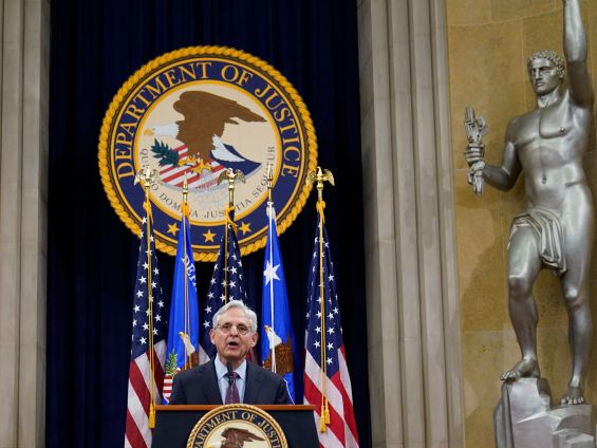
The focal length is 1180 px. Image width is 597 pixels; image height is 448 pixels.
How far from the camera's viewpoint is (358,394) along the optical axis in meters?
9.64

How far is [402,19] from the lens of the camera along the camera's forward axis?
9.73 m

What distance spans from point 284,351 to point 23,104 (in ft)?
9.83

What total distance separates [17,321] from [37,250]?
1.95ft

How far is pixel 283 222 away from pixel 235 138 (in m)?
0.85

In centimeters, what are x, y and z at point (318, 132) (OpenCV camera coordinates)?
(17, -78, 1011)

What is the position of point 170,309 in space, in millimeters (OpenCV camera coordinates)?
(-947, 630, 8683)

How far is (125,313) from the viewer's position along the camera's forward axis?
9.61 metres

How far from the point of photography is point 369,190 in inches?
387

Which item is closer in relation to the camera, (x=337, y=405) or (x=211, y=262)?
(x=337, y=405)

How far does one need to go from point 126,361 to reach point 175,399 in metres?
4.70

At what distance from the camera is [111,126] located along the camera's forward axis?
973 cm

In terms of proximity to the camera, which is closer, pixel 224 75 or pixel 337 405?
pixel 337 405

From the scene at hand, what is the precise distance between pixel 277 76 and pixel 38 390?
10.7 feet

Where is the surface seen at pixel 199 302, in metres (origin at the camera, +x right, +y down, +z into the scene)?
(-0.83, 0.66, 9.79)

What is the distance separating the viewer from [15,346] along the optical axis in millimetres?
8804

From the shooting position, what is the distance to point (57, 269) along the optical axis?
9.60 meters

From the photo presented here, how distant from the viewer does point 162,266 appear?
9704 mm

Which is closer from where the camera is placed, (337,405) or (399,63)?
(337,405)

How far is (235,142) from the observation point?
9.88 metres

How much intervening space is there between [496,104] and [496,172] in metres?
0.97
